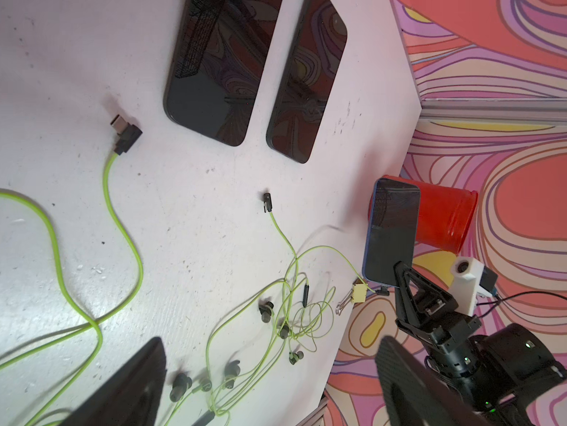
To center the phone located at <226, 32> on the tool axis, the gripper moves three centimetres to the left and twelve centimetres up.
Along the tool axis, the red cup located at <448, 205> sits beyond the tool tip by thirty centimetres.
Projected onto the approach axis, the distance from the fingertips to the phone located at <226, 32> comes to fifteen centimetres.
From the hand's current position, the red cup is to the right.
